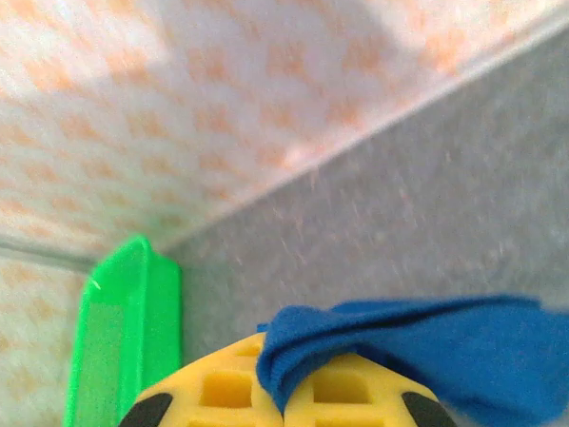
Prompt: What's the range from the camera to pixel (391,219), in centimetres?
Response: I'd estimate 46.3 cm.

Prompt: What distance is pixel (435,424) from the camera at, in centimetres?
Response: The depth is 5.5 cm.

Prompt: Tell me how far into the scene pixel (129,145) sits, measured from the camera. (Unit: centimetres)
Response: Depth: 55.6 cm.

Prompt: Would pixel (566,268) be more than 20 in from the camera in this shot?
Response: No

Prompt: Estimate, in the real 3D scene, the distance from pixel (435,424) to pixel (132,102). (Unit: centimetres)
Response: Looks like 51.4 cm.

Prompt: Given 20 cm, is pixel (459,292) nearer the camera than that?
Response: No

